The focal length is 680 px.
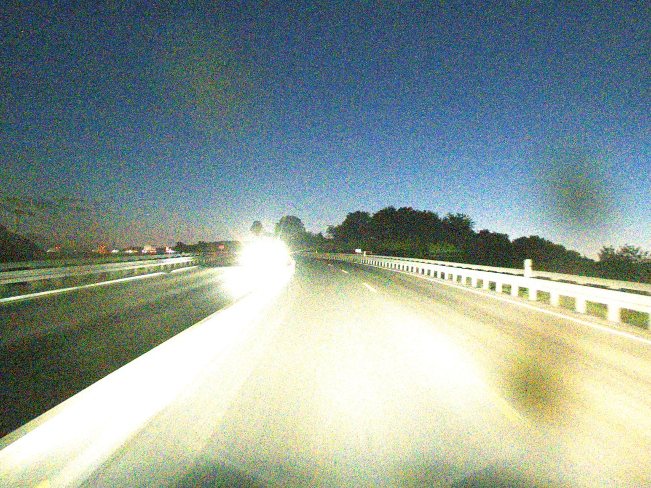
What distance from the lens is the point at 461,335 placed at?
1194cm

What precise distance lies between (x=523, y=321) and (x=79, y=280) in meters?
16.8

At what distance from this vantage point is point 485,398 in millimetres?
6891

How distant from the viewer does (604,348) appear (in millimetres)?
10473

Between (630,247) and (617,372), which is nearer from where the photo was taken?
(617,372)

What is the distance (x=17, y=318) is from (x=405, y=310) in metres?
8.61

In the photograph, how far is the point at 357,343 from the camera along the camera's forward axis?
1075 centimetres

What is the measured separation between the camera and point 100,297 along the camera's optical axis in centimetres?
1974

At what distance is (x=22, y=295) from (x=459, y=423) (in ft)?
53.0

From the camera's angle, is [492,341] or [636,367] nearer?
[636,367]

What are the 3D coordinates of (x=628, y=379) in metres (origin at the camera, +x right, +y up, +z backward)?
(3.65, -1.55, -8.04)

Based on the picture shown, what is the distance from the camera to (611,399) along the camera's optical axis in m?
6.90

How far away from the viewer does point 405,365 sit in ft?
29.2

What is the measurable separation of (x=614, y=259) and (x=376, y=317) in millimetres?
66926

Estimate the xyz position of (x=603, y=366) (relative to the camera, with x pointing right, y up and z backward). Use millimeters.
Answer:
(3698, -1552, -8899)

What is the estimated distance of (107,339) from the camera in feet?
36.3

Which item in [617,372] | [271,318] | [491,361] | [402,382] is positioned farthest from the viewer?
[271,318]

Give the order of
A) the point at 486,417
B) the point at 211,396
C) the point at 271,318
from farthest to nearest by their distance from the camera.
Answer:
the point at 271,318
the point at 211,396
the point at 486,417

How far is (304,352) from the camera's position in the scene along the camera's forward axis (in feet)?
32.5

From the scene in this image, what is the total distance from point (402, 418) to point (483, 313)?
10.3 metres

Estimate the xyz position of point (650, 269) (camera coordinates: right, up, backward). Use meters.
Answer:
(35.72, -2.66, -73.34)

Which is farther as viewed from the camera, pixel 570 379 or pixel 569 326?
pixel 569 326

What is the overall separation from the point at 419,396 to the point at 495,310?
399 inches
